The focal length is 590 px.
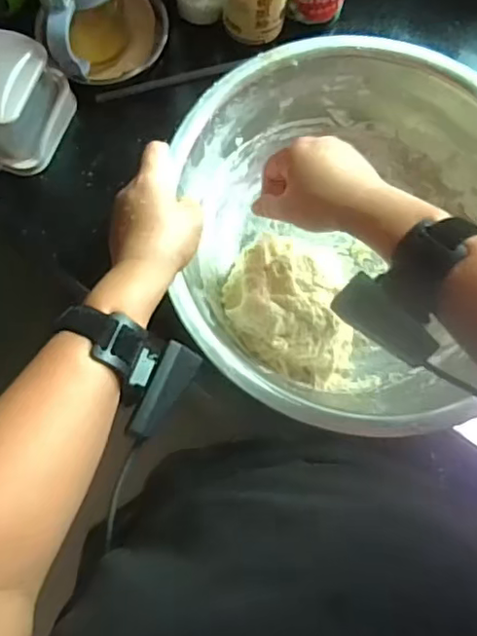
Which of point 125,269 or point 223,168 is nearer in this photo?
point 125,269

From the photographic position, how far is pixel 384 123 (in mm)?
583

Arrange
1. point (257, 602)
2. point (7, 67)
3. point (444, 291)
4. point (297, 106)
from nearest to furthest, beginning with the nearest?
point (257, 602)
point (444, 291)
point (7, 67)
point (297, 106)

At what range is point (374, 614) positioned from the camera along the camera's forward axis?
0.212m

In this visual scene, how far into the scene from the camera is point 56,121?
56.9 centimetres

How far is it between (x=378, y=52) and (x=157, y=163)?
23.4cm

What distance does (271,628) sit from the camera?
214mm

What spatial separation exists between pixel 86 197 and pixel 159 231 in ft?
0.566

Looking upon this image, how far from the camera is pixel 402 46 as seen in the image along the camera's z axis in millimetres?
516

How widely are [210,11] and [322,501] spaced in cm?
51.5

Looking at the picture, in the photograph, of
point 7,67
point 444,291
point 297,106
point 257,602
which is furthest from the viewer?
point 297,106

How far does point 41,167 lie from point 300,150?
28.4 cm

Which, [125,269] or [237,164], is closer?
[125,269]

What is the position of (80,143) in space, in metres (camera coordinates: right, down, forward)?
(-0.165, -0.184, 0.593)

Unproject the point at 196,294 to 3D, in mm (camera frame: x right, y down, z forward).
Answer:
(-35, -23, 491)

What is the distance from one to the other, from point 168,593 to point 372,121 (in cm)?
48.7

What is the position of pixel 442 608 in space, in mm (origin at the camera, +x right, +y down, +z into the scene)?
(65, 91, 208)

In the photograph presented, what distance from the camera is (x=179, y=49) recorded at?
2.220 ft

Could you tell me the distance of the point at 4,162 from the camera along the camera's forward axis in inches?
22.03

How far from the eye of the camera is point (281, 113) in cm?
56.6

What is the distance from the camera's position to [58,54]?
501mm

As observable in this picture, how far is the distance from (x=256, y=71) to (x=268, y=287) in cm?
19.4
